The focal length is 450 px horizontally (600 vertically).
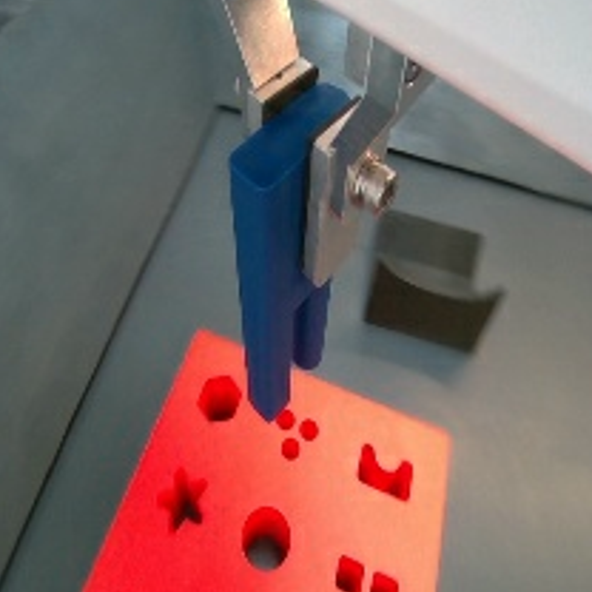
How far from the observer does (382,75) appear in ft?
0.36

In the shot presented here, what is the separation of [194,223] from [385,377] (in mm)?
263

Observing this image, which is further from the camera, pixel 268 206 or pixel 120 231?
pixel 120 231

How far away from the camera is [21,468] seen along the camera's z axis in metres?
0.35

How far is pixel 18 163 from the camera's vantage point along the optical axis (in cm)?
39.4

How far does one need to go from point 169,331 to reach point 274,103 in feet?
1.18

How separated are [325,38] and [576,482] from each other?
50.2 cm

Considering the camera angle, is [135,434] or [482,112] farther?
[482,112]

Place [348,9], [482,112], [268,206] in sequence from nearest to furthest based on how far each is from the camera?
[348,9] < [268,206] < [482,112]

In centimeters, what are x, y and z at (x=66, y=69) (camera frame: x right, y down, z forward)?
(-23.5, -17.4, 45.0)

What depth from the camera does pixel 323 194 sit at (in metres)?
0.12

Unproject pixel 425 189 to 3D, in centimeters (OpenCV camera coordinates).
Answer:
(17.0, -10.5, 60.0)

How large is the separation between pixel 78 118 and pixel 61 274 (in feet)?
0.42

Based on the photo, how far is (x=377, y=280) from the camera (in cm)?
44.4

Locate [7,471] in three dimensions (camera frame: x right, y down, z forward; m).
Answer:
(-0.232, 0.106, 0.340)

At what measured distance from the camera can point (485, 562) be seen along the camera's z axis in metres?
0.37

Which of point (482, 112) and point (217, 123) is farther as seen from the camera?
point (217, 123)

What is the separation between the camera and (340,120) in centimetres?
12.2

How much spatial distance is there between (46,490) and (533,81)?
0.42 meters

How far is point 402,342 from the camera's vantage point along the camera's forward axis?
1.558ft

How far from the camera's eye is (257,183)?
0.12 m

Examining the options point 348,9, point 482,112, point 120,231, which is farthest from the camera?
point 482,112

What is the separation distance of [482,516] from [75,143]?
1.538ft
